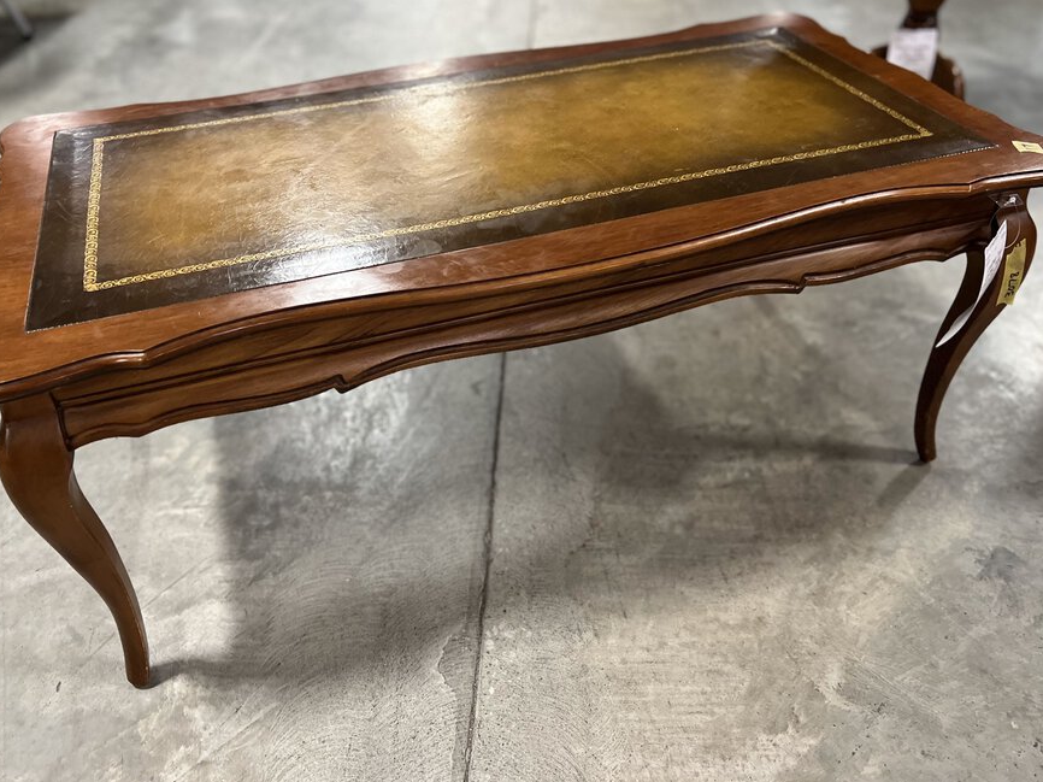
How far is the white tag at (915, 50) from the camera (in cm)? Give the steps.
Endpoints: (887, 53), (937, 53)
Actual size ≈ 13.8 cm
Size in the image = 937 - 887 = 50 px
Focal length ≈ 910 px
Distance from the camera = focal length × actual size / size in the image = 910 × 13.8 / 50 = 251.2 cm
